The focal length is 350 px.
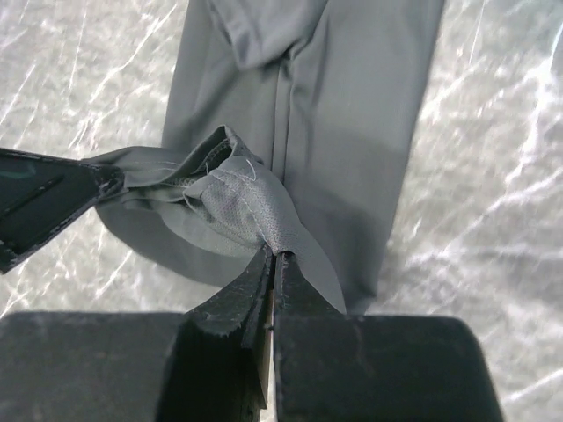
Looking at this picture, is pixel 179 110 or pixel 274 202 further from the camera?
pixel 179 110

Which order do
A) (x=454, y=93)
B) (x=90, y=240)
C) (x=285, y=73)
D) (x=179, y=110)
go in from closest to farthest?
(x=454, y=93)
(x=285, y=73)
(x=179, y=110)
(x=90, y=240)

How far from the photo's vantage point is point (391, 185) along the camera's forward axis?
0.25 m

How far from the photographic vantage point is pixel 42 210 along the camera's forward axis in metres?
0.19

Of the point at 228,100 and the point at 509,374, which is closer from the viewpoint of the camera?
the point at 509,374

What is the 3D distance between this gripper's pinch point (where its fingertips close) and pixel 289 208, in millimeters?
21

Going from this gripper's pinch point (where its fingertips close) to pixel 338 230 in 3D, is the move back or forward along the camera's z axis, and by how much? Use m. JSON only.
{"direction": "forward", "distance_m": 0.118}

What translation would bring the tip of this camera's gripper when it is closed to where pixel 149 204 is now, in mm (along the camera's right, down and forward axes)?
(-87, -22, 79)

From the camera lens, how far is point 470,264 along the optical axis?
23.6 centimetres

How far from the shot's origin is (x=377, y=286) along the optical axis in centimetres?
25.9

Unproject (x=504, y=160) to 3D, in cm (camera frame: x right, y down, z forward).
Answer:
(14.2, -3.2, 22.5)

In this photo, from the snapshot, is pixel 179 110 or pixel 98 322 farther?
pixel 179 110

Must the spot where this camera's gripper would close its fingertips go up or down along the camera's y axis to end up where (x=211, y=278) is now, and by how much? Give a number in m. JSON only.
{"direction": "down", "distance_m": 0.043}

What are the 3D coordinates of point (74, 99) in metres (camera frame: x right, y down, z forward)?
(-0.222, -0.114, 0.355)

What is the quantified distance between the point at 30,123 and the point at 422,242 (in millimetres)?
424

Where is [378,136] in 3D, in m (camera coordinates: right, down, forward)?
(0.066, -0.053, 0.252)

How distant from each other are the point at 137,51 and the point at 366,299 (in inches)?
11.88

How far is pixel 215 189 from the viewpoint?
16.9 centimetres

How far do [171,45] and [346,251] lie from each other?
23.8 cm

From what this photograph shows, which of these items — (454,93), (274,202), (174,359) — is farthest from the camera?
(454,93)

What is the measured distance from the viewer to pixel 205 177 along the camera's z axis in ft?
0.57

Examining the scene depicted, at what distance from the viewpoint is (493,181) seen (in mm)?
228

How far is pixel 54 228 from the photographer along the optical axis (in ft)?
0.64

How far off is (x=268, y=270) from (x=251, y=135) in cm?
19.5

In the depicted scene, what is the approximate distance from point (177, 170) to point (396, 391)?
7.53 inches

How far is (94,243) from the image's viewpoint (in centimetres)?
36.0
